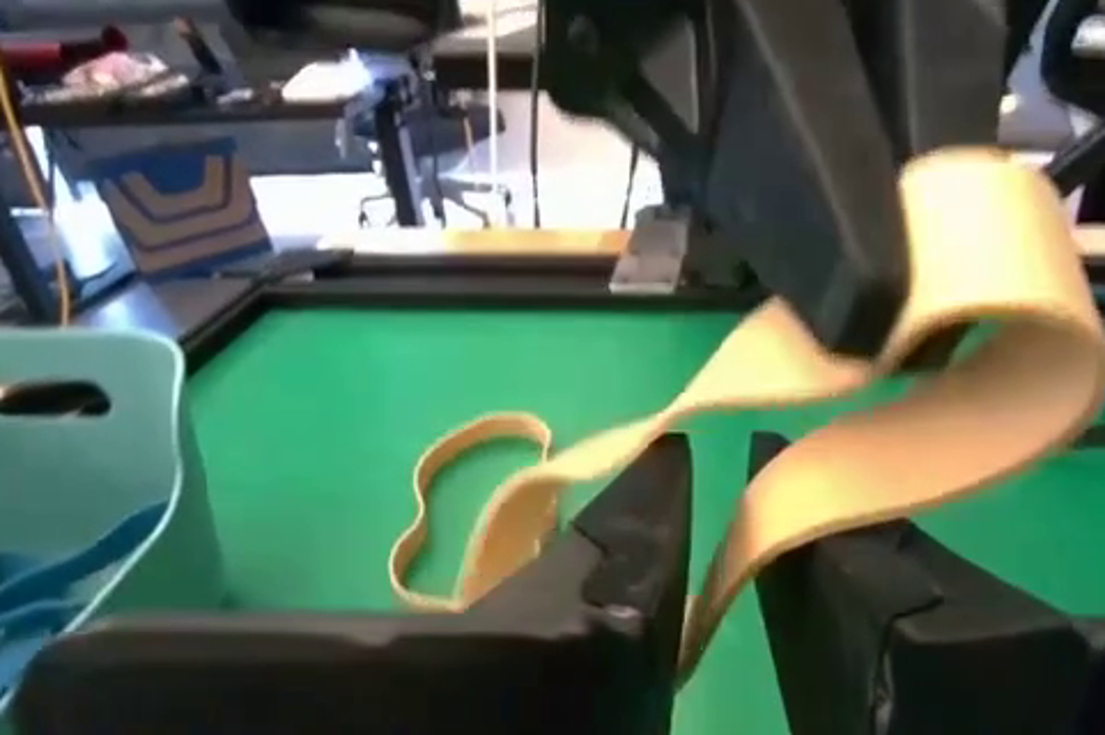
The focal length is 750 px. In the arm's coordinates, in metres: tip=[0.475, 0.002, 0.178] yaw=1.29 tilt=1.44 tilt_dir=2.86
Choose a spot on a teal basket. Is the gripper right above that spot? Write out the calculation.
Teal basket: pixel (33, 478)
Going straight down, the gripper lands at: (722, 465)
Offset right in the image ≈ -0.291 m
Offset up in the image ≈ 0.172 m
Image right, in the arm's axes = (cos(yaw), sin(yaw)) = (cos(1.29), sin(1.29)) = (0.277, 0.961)
Image up, in the arm's axes = (-sin(yaw), cos(yaw)) = (-0.961, 0.277)
Move = offset right · image right + offset up · image up = -0.291 · (0.277, 0.961) + 0.172 · (-0.961, 0.277) = (-0.246, -0.232) m
Target = tip + move = (0.475, 0.002) + (-0.246, -0.232) = (0.229, -0.230) m
Distance to move = √((-0.246)² + (-0.232)²) = 0.338 m
Lined up (within 0.02 m)? 0.338 ≥ 0.02, so no
